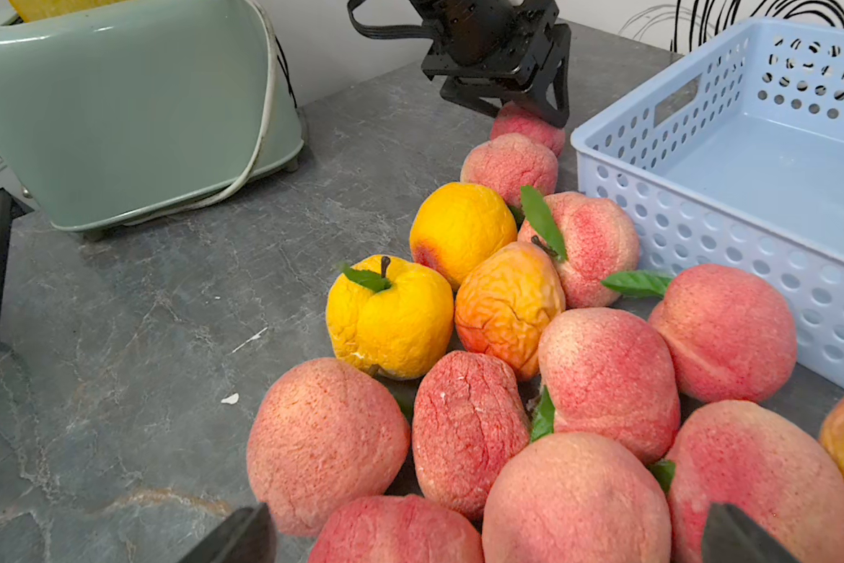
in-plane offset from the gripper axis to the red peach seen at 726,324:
Right by 11 cm, then down by 4 cm.
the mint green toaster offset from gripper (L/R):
Left by 30 cm.
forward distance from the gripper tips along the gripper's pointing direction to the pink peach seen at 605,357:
11 cm.
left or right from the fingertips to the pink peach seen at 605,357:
Right.
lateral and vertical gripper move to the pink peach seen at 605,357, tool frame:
Right by 5 cm, then down by 4 cm.
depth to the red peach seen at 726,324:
22 cm.
